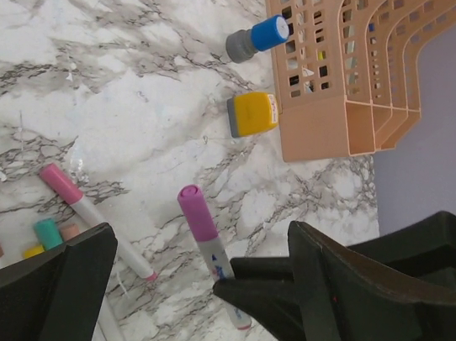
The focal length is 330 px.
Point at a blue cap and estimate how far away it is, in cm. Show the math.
Pixel: (270, 33)
Edges: (251, 41), (287, 26)
Size in the image = sqrt((287 - 251)^2 + (41 - 26)^2) = 39 px
Real size ≈ 3.8 cm
Depth = focal length * real size / size in the image = 330 * 3.8 / 39 = 32.2 cm
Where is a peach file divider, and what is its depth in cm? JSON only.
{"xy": [450, 18], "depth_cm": 53.1}
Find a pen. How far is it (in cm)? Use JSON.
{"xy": [192, 201], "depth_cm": 15.8}
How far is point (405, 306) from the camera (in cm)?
6.0
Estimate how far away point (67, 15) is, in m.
0.24
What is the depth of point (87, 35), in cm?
25.1
